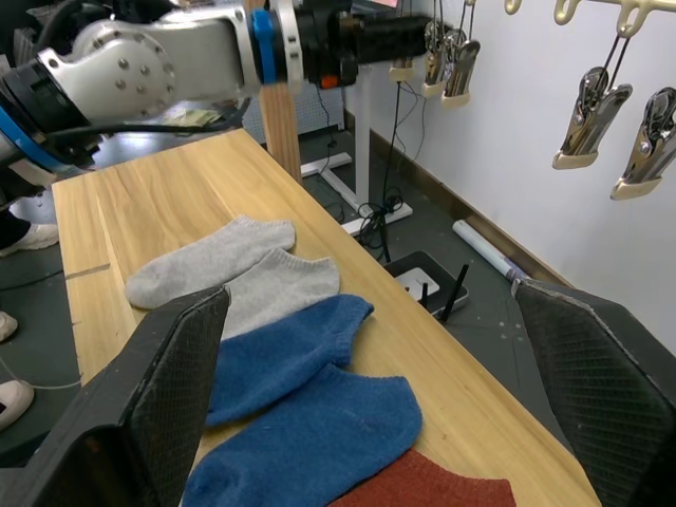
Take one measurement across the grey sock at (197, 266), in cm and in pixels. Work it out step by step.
Physical size ≈ 19.4 cm
Edge pixels: (130, 301), (288, 220)
Size in the image = √((288 - 130)² + (301 - 220)²) = 178 px
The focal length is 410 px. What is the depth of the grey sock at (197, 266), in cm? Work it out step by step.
Distance = focal length · physical size / size in the image = 410 · 19.4 / 178 = 44.7 cm
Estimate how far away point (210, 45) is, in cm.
28.1
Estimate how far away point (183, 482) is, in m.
0.075
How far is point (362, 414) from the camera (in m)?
0.306
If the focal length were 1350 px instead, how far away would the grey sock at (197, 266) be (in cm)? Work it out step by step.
Distance = focal length · physical size / size in the image = 1350 · 19.4 / 178 = 147.1 cm
